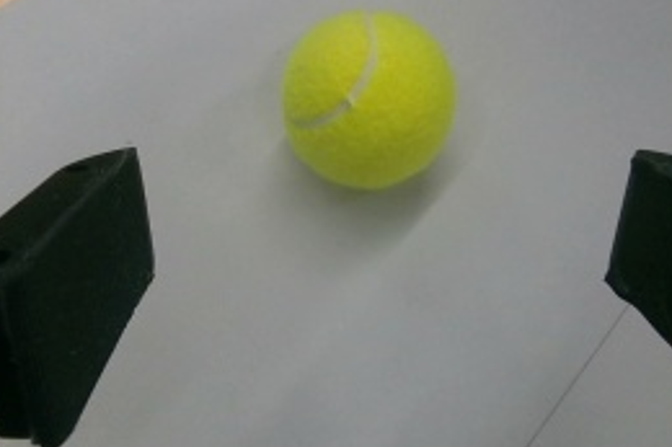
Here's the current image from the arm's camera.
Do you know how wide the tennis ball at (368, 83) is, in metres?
0.060 metres
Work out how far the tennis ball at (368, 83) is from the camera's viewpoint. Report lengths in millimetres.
183 millimetres
